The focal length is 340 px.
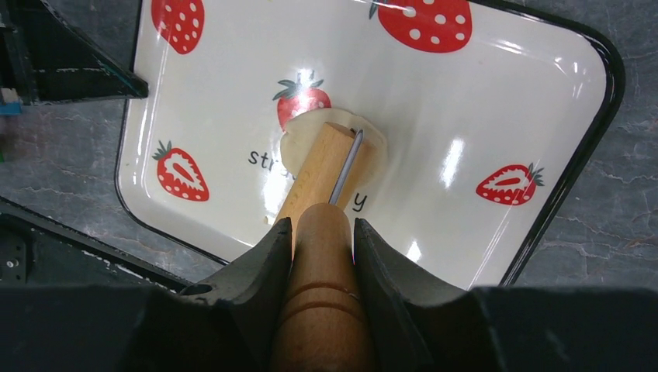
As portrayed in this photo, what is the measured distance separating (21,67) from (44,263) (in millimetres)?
269

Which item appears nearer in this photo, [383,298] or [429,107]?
[383,298]

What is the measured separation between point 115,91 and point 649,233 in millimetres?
421

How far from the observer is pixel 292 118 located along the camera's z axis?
10.63 inches

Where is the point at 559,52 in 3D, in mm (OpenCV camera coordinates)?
(152, -89, 218)

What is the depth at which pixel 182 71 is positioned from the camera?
0.290 metres

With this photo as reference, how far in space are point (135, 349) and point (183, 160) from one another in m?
0.306

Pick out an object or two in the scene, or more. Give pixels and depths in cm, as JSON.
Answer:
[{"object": "pale cream dough", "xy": [374, 149], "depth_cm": 25.7}, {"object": "tan wooden roller", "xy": [320, 168], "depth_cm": 22.2}]

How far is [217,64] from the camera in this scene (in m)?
0.281

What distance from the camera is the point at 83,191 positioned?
35.5 cm

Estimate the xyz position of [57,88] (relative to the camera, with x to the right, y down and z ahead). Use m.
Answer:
(-0.201, -0.074, 0.247)

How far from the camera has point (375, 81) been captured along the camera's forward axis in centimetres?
25.3

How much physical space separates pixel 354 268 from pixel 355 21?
0.656 feet

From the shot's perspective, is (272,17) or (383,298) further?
(272,17)

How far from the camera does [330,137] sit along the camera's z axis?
22.6cm

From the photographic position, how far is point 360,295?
4.05 inches

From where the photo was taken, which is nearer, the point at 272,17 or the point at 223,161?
the point at 272,17

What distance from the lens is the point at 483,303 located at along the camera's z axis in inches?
1.30
